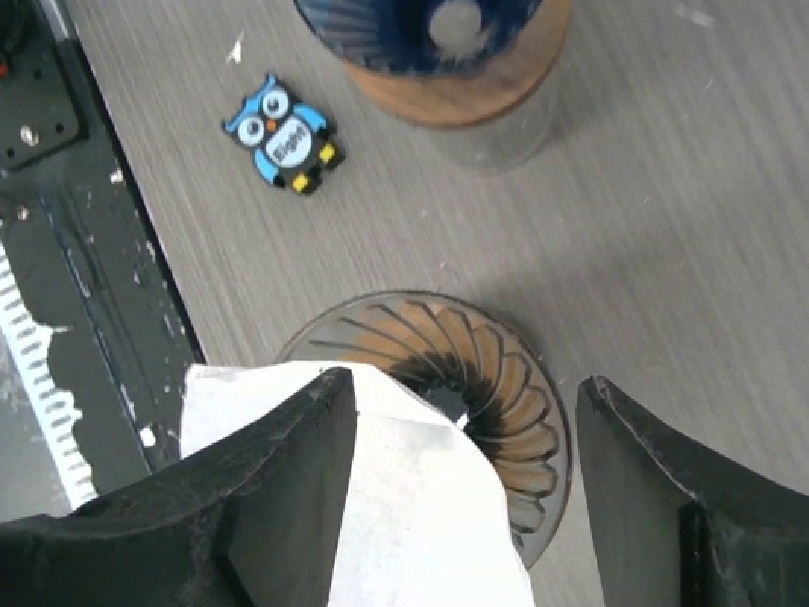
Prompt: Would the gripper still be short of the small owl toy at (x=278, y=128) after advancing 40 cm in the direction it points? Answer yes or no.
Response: no

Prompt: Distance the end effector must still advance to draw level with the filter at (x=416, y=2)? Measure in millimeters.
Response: 199 mm

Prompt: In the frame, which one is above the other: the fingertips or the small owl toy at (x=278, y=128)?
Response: the small owl toy at (x=278, y=128)

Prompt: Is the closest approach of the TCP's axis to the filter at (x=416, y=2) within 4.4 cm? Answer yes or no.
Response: yes

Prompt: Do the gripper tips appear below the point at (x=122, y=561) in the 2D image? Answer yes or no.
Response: no

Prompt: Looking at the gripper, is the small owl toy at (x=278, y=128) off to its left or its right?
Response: left

